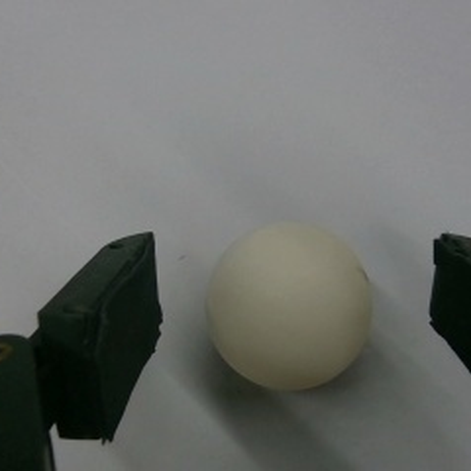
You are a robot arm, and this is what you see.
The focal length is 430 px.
Operator: is the white ball thinner than 2 cm across
Robot: Nope
